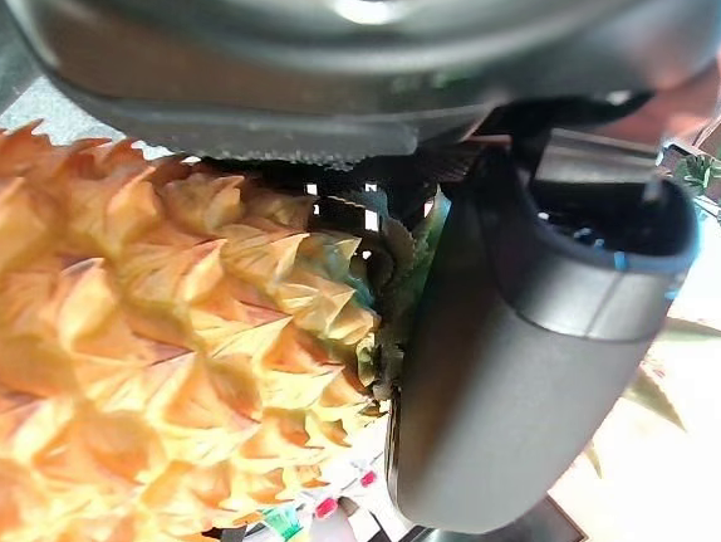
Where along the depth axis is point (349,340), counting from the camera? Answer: I'd say 79 millimeters.
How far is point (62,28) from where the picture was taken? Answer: Depth: 47 millimeters.
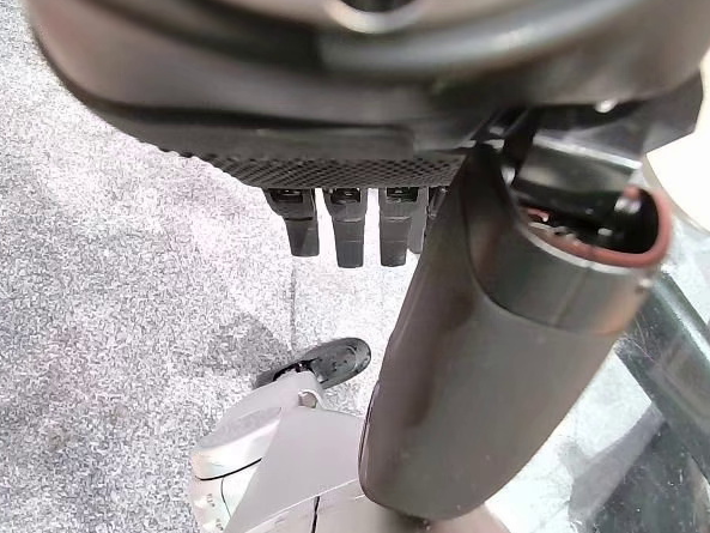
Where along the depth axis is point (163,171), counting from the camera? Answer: I'd say 587 millimeters.
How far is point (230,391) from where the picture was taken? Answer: Depth: 522 millimeters.
